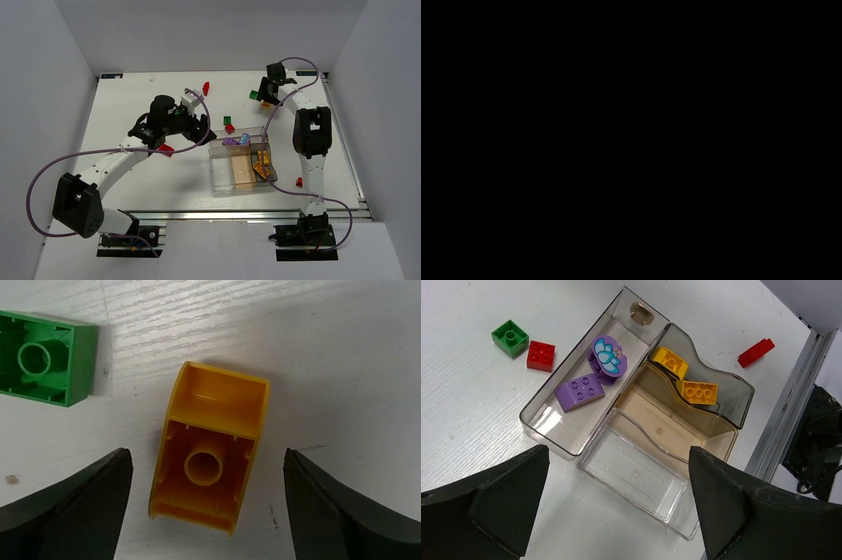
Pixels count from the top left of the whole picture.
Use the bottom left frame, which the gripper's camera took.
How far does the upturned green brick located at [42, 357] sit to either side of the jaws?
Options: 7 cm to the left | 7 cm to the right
7 cm to the left
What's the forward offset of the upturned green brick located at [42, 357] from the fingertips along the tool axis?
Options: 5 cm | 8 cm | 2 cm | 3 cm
3 cm
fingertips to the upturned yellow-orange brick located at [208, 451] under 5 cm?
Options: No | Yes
Yes
